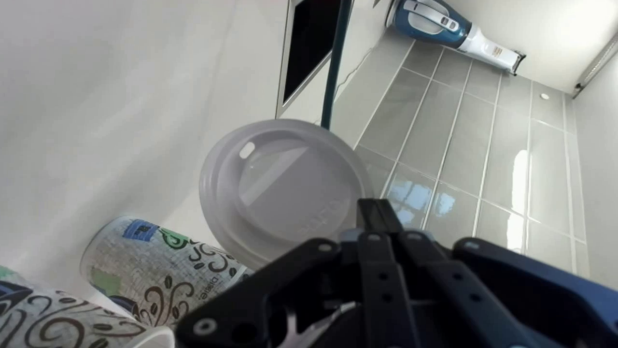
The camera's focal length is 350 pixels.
What depth would a depth sensor at the camera report for the tilted lid at pixel (287, 193), in inches?
7.7 inches
how far between the surface at (397, 182) and the surface at (456, 91)
Answer in inches.
19.3 inches
Along the viewing direction, how far away is the surface at (503, 137), in inches?
37.2 inches
Out of the surface at (372, 53) and the surface at (397, 182), which one is the farther away?
The surface at (372, 53)
The surface at (503, 137) to the tilted lid at pixel (287, 193), how far, in inches?
36.4 inches
depth from camera for the surface at (5, 237)
Answer in inches.
7.8 inches
